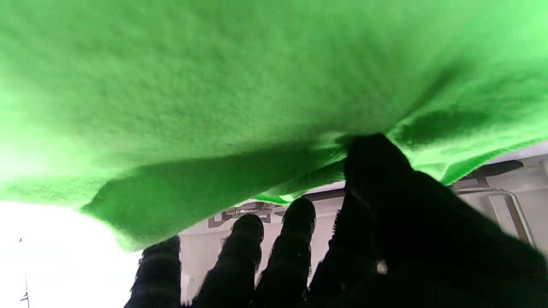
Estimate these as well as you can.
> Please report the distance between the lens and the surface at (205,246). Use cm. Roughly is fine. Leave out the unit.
52
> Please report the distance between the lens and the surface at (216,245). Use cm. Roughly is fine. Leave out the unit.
52
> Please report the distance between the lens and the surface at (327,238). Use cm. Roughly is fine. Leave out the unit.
49
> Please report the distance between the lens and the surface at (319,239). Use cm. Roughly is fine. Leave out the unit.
49
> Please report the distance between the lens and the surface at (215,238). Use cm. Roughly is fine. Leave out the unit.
53
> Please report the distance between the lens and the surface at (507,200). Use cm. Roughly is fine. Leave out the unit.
43
